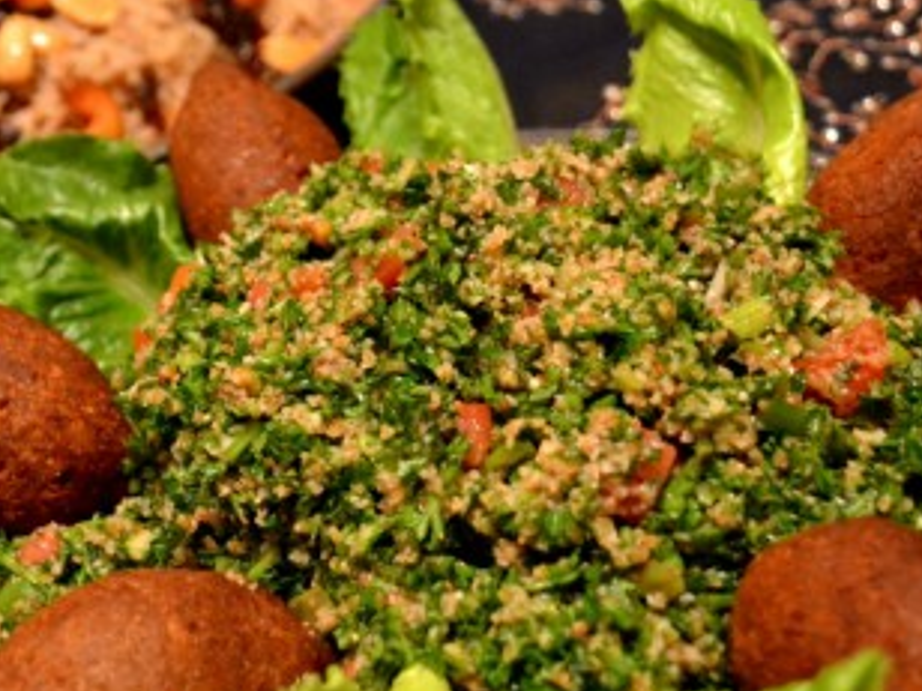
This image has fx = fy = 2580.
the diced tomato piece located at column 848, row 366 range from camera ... 56.7 cm.
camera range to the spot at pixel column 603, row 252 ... 58.1 cm.
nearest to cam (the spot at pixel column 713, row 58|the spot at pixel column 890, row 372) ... The spot at pixel column 890, row 372.
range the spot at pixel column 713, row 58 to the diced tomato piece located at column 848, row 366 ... 14.8 cm.
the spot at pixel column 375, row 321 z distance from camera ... 57.3 cm.
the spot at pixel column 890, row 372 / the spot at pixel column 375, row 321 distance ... 11.5 cm.
